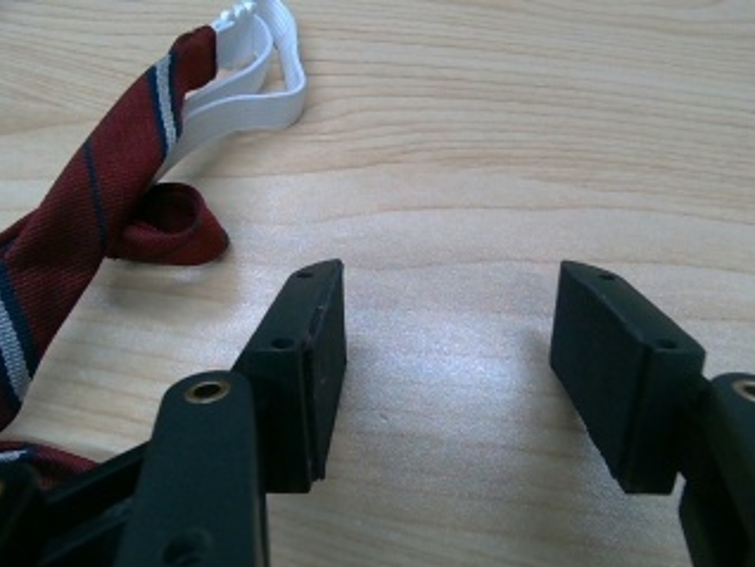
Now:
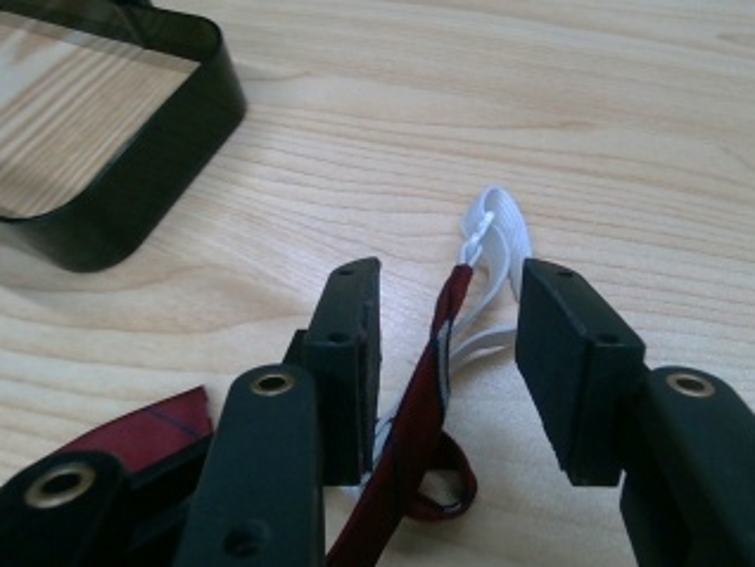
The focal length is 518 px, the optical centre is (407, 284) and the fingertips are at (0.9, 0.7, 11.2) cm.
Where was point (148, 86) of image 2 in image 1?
out of view
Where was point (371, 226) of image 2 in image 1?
[147, 48]
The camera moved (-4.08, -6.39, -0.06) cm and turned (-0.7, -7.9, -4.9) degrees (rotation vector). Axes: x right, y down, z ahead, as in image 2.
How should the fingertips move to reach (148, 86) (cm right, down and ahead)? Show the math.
Same point in image 1: out of view, so can't triangulate
Depth ≈ 20.4 cm
Right of the camera = (x - centre x) × depth / focal length = (148 - 407) × 20.4 / 518 = -10.2 cm
Down from the camera = (y - centre y) × depth / focal length = (86 - 284) × 20.4 / 518 = -7.8 cm
Offset = (right, down, depth) - fingertips = (-10.2, -7.8, 20.4) - (0.9, 0.7, 11.2) = (-11.1, -8.5, 9.2) cm
Between the fingers? no
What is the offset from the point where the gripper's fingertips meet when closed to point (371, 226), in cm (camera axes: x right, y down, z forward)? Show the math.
Same point in image 1: (147, 48)
Lens distortion: small
Corrected for the turn = (147, 48) rotated by (0.7, 7.9, 4.9) degrees = (250, 36)
Parallax in y = 36 - 226 = -190 px
Pixels from centre = 36 - 284 = -248 px
Depth = (focal length × move down - pixels from centre × move ahead) / parallax = (518 × (-6.39) - (-248) × (-0.06)) / (-190) = (-3310.02 - 14.88) / (-190) = -3324.9 / (-190) = 17.5 cm
Right of the camera = (x - centre x) × depth / focal length = (371 - 407) × 17.5 / 518 = -1.2 cm
Down from the camera = (y - centre y) × depth / focal length = (226 - 284) × 17.5 / 518 = -2.0 cm
Offset = (right, down, depth) - fingertips = (-1.2, -2.0, 17.5) - (0.9, 0.7, 11.2) = (-2.1, -2.7, 6.3) cm
Between the fingers? no
